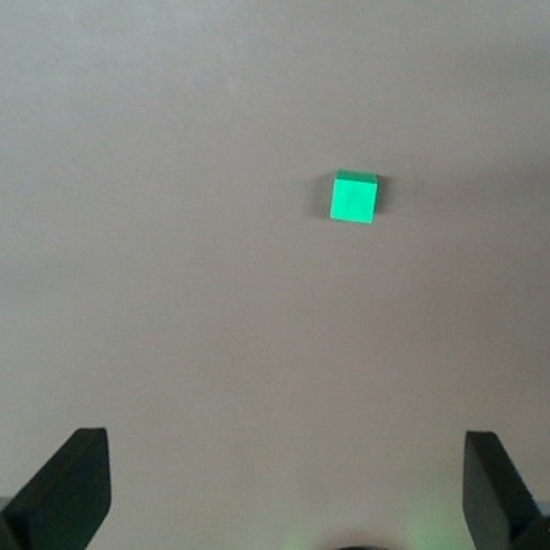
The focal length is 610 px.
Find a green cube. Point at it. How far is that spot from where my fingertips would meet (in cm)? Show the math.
Where the fingertips would meet: at (287, 470), depth ≈ 16.4 cm
Green cube: at (354, 195), depth ≈ 51.3 cm
Ahead = object depth - fingertip depth = 51.3 - 16.4 = 34.9 cm
Right of the fingertips ≈ 3.5 cm
Down from the fingertips ≈ -10.2 cm
Straight-line distance = √(ahead² + right² + down²) = √(34.9² + 3.5² + (-10.2)²) = 36.5 cm
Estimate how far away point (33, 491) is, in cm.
11.9
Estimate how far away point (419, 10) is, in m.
0.484
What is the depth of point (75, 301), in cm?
59.0
